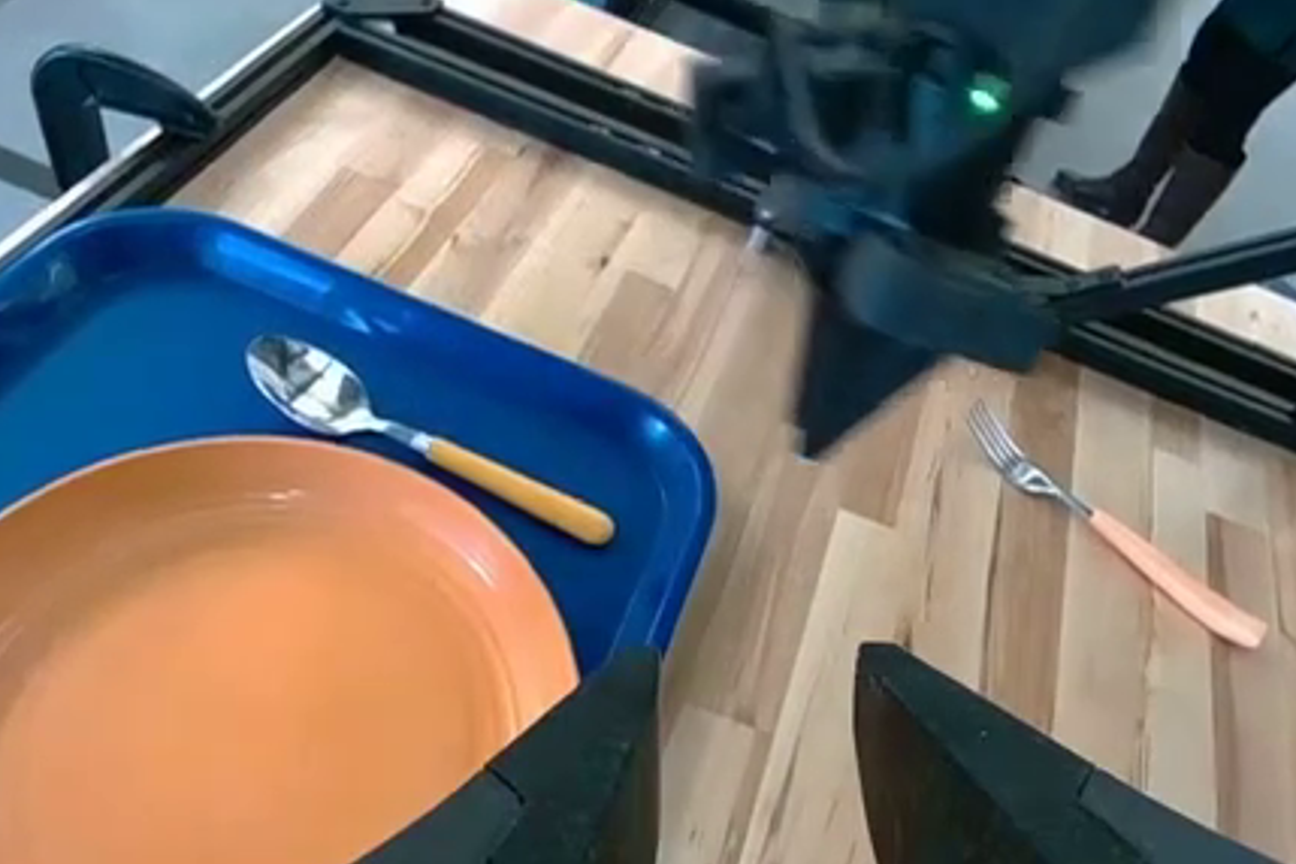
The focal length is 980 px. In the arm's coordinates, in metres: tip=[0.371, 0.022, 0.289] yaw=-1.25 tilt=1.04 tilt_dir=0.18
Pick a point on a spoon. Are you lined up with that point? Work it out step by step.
Spoon: at (306, 382)
Where the gripper would land if lowered straight down: below the picture
Offset right in the picture ~ -0.138 m
Offset up in the picture ~ 0.306 m
Picture right, in the arm's axes = (cos(yaw), sin(yaw)) = (cos(-1.25), sin(-1.25)) = (0.315, -0.949)
Picture up, in the arm's axes = (-sin(yaw), cos(yaw)) = (0.949, 0.315)
Move = offset right * picture right + offset up * picture up = -0.138 * (0.315, -0.949) + 0.306 * (0.949, 0.315) = (0.247, 0.227) m
New position = tip + move = (0.371, 0.022) + (0.247, 0.227) = (0.618, 0.249) m
Distance to move = sqrt(0.247**2 + 0.227**2) = 0.335 m
Lined up (within 0.02 m)? 0.335 >= 0.02, so no
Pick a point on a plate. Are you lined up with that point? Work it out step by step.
Plate: at (206, 666)
Where the gripper would land if lowered straight down: below the picture
Offset right in the picture ~ -0.140 m
Offset up in the picture ~ 0.147 m
Picture right, in the arm's axes = (cos(yaw), sin(yaw)) = (cos(-1.25), sin(-1.25)) = (0.315, -0.949)
Picture up, in the arm's axes = (-sin(yaw), cos(yaw)) = (0.949, 0.315)
Move = offset right * picture right + offset up * picture up = -0.140 * (0.315, -0.949) + 0.147 * (0.949, 0.315) = (0.095, 0.179) m
New position = tip + move = (0.371, 0.022) + (0.095, 0.179) = (0.466, 0.201) m
Distance to move = sqrt(0.095**2 + 0.179**2) = 0.203 m
Lined up (within 0.02 m)? 0.203 >= 0.02, so no
